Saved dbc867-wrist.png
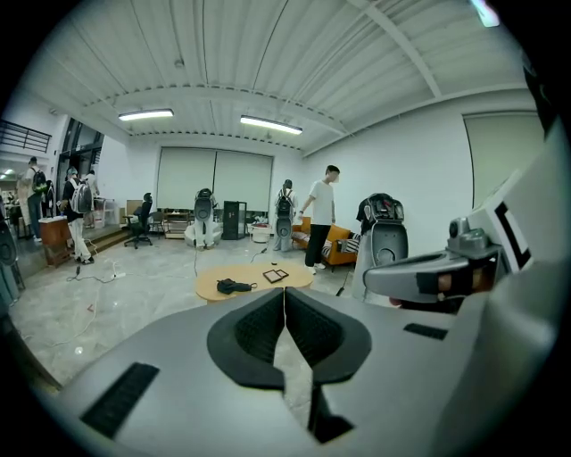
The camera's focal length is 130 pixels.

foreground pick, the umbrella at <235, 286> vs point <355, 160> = the umbrella at <235, 286>
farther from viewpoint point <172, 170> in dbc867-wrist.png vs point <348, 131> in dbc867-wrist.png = point <172, 170> in dbc867-wrist.png
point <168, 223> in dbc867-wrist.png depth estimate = 2.78 m
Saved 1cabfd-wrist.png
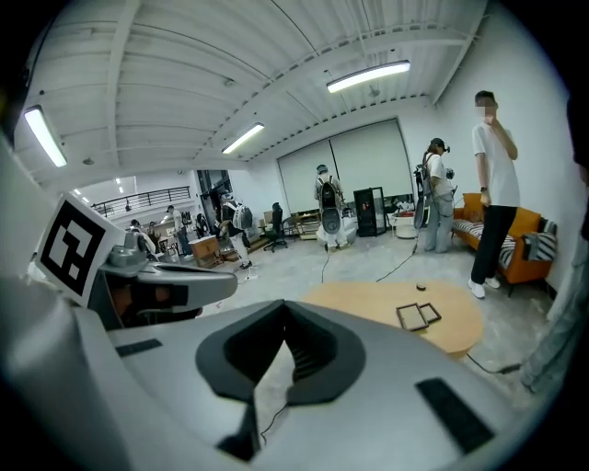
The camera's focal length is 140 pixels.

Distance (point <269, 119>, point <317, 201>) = 2.27 m
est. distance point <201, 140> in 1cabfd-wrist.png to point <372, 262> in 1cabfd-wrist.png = 3.69 m
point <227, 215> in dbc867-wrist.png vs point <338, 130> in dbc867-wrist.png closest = point <338, 130> in dbc867-wrist.png
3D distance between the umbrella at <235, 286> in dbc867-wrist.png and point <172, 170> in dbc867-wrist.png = 3.88 m
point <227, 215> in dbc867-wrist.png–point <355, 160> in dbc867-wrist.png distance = 3.19 m
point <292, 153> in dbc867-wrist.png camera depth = 3.90 m
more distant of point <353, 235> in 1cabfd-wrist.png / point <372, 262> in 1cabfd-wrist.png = point <353, 235> in 1cabfd-wrist.png
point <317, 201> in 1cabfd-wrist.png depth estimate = 3.64 m
